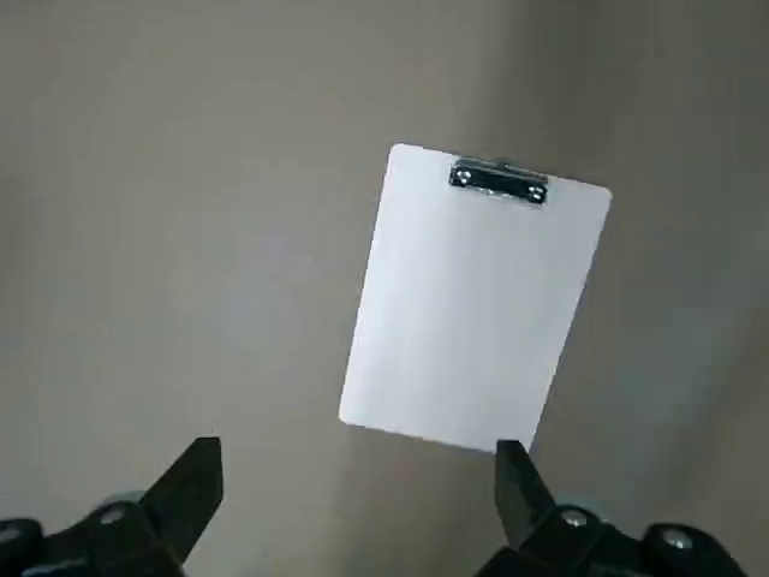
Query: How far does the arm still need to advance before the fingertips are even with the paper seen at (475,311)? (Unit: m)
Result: 0.343
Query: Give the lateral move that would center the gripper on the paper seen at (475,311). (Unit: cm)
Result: 9.6 right
